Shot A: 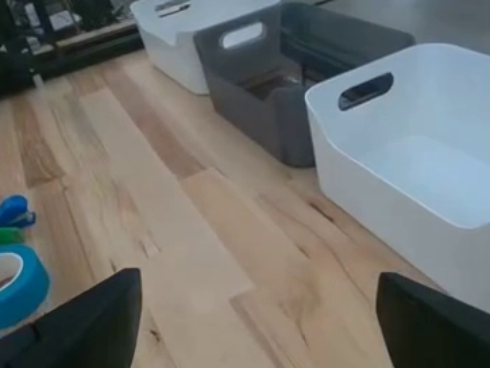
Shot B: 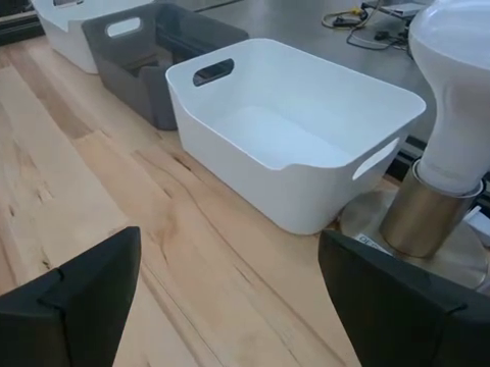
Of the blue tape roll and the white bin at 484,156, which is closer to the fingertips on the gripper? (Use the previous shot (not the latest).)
the blue tape roll
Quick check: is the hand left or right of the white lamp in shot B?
left
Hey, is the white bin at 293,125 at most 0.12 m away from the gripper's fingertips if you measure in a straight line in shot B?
no
